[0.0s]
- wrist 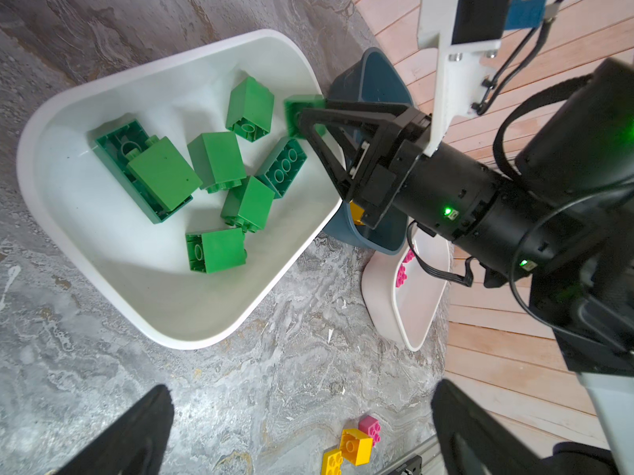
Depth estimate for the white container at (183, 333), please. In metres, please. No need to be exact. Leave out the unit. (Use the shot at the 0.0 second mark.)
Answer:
0.18
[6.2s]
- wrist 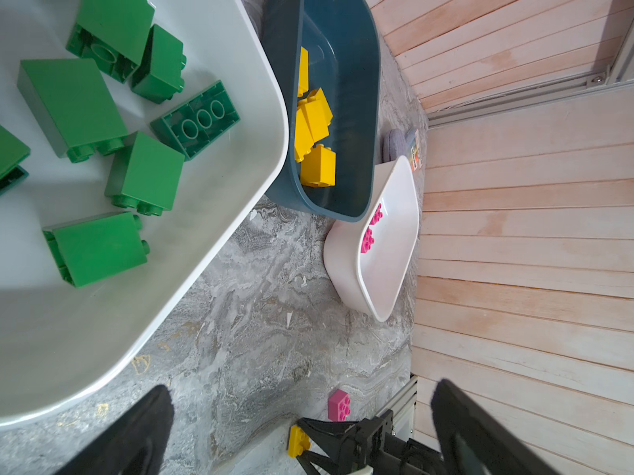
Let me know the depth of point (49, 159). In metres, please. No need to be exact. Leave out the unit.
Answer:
0.15
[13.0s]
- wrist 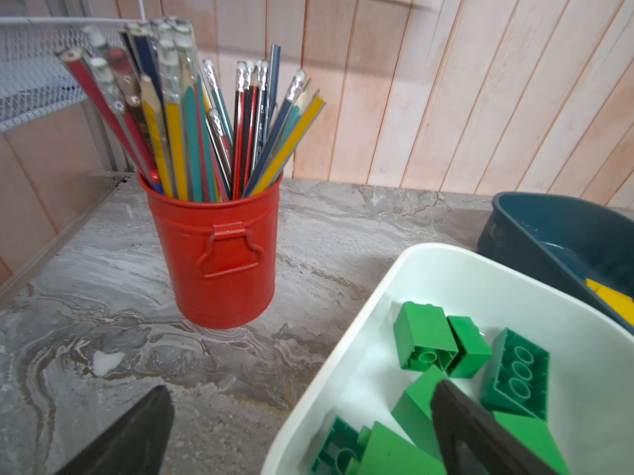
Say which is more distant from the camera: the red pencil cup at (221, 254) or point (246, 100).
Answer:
point (246, 100)
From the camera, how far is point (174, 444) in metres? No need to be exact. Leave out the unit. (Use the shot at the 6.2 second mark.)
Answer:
0.22
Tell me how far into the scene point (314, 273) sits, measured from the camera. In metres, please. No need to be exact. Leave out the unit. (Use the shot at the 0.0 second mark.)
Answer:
0.36
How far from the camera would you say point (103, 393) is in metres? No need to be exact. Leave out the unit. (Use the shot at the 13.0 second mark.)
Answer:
0.17
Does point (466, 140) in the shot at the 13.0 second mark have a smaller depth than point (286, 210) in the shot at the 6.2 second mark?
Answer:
no
